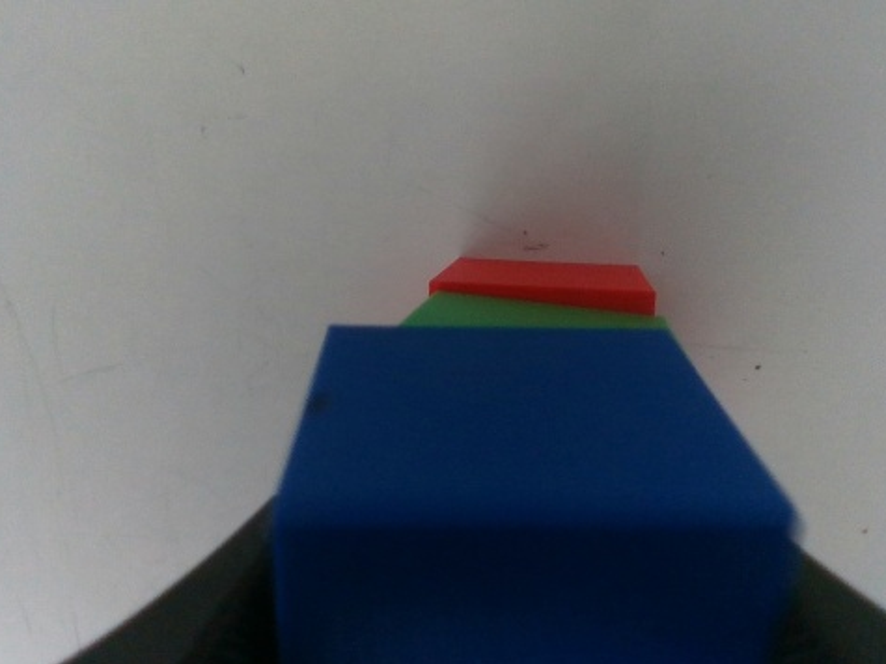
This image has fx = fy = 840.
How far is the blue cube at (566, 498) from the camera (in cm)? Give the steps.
Real size ≈ 5.4 cm
Edges: (276, 498), (786, 498)
Apparent size = 786 - 276 = 510 px
Depth = focal length · real size / apparent size = 840 · 5.4 / 510 = 8.9 cm
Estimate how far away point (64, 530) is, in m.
0.264
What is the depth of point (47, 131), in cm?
24.0
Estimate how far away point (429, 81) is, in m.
0.231
